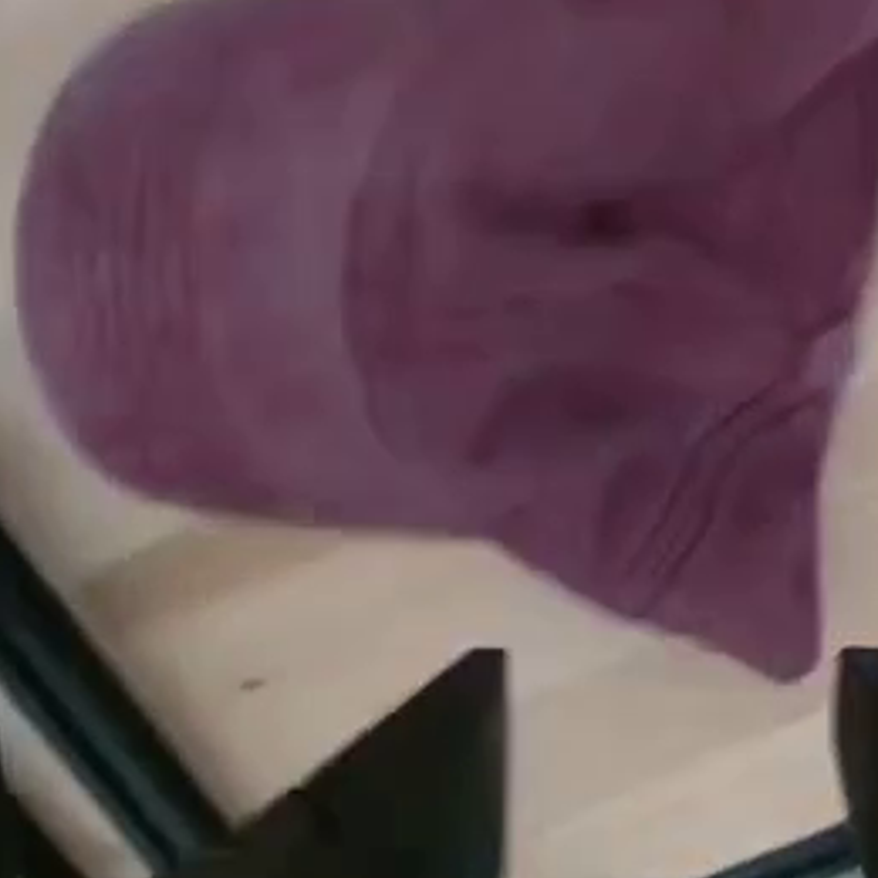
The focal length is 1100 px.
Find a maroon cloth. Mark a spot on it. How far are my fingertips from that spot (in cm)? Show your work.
Where the fingertips would meet: at (667, 685), depth: about 11.0 cm
Maroon cloth: at (447, 217), depth: about 26.1 cm
Forward = object depth - fingertip depth = 26.1 - 11.0 = 15.1 cm
Right of the fingertips: about -3.9 cm
Down from the fingertips: about -8.5 cm
Distance = sqrt(forward^2 + right^2 + down^2) = sqrt(15.1^2 + (-3.9)^2 + (-8.5)^2) = 17.8 cm
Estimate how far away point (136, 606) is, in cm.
33.4
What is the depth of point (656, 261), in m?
0.266
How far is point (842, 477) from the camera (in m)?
0.317
